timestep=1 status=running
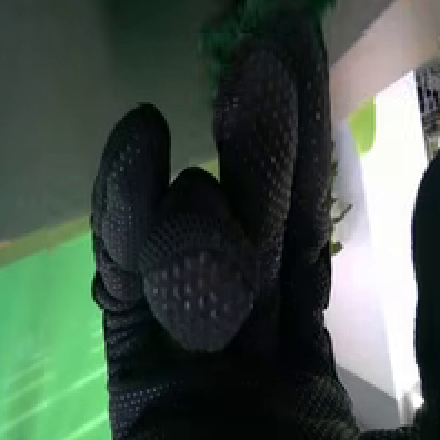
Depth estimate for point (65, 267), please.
about 109.2 centimetres
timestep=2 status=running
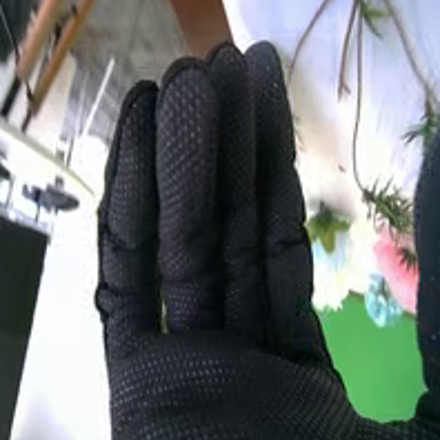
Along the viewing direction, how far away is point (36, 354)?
about 280.1 centimetres
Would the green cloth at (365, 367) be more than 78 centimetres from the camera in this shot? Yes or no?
yes
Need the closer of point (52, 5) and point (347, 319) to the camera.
point (52, 5)
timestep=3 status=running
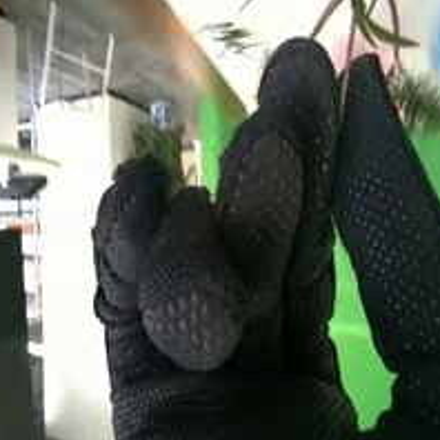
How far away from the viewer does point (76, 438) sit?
about 285.5 centimetres
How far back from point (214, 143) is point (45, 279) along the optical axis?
about 145.1 centimetres
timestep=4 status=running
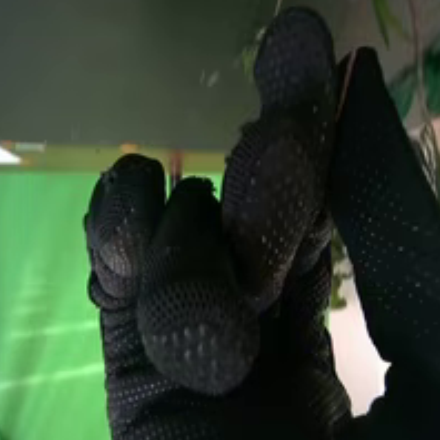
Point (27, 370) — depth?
about 106.5 centimetres
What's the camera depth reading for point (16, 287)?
about 107.0 centimetres
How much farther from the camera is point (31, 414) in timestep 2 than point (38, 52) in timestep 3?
73.6 centimetres
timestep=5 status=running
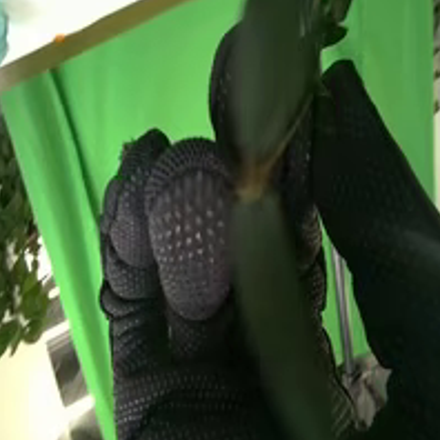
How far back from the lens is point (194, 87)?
about 112.4 centimetres
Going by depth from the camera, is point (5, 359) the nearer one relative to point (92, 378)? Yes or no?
no
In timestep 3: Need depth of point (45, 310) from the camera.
about 289.7 centimetres
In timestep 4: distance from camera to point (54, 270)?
about 109.2 centimetres
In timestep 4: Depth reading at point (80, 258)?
about 111.0 centimetres
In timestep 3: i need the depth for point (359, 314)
about 113.7 centimetres
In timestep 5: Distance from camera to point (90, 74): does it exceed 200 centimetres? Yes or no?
no
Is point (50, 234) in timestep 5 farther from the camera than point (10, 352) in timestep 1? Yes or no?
yes
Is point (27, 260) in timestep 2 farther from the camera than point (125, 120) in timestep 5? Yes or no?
no
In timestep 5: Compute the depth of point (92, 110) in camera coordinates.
about 118.0 centimetres
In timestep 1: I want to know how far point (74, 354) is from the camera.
about 109.1 centimetres
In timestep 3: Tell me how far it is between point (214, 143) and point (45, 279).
about 250.3 centimetres
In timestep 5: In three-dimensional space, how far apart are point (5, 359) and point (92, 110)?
about 229.1 centimetres
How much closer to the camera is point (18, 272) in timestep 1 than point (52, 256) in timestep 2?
185.8 centimetres
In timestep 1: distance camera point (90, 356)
about 110.2 centimetres
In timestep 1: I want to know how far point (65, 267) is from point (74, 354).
about 21.2 centimetres
